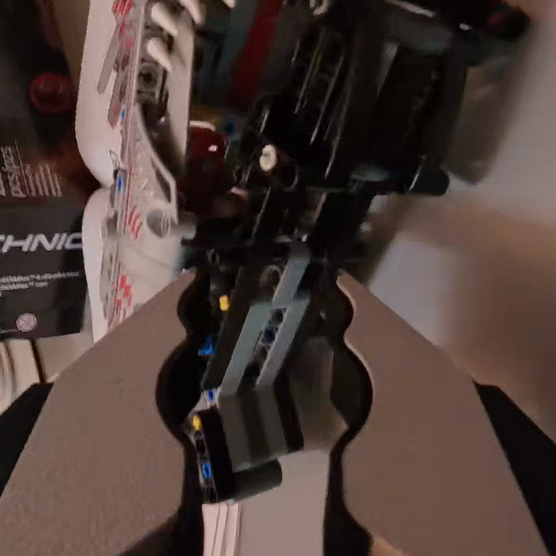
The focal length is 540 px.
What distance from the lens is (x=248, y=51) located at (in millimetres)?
147

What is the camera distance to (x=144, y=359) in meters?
0.10

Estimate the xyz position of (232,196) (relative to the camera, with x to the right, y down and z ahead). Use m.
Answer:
(-0.013, -0.022, 0.154)

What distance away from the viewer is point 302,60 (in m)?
0.13

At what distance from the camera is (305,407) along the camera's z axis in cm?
21.8

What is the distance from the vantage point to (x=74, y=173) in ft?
0.99

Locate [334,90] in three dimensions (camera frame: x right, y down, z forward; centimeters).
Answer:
(1.2, -4.1, 12.8)

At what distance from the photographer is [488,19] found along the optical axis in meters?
0.14

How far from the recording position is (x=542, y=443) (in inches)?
3.26

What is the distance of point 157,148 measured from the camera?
150 mm

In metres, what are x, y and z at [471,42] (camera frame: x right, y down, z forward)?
(0.046, -0.056, 0.140)

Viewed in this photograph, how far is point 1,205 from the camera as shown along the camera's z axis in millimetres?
268
